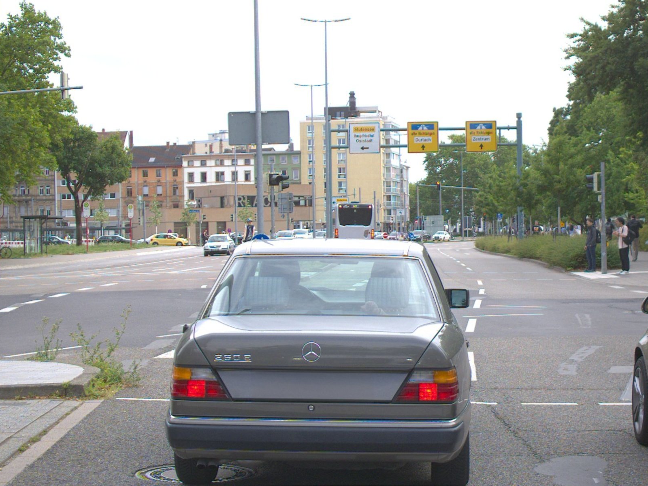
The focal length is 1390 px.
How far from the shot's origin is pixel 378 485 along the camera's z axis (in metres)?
7.11

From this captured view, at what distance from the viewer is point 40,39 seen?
232 ft

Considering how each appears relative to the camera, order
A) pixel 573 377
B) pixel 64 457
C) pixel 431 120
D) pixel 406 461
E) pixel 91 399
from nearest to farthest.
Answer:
pixel 406 461, pixel 64 457, pixel 91 399, pixel 573 377, pixel 431 120

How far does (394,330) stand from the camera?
7504 millimetres

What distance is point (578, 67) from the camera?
67.6m

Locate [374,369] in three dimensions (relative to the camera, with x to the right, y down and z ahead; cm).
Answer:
(25, 61, 673)

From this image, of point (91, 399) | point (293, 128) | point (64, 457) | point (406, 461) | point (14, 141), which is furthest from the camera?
point (14, 141)

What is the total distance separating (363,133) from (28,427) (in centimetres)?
6761

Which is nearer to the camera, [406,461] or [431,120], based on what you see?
[406,461]

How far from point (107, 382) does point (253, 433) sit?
5.88 m

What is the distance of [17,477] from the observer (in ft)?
27.8

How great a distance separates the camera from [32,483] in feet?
26.7

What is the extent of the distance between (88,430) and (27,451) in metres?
1.09

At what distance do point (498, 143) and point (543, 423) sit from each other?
67.3 m

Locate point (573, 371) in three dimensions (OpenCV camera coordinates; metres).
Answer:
(2.64, 1.35, 14.66)

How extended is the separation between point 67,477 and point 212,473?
1.90m

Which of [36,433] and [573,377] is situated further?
[573,377]

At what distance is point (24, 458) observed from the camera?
910 centimetres

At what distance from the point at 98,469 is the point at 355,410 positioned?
256cm

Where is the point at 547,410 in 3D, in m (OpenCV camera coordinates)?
(1.90, 1.41, 11.75)

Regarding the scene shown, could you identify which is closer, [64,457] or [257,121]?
[64,457]

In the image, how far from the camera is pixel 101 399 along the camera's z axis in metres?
12.0

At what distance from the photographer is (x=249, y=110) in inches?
1560
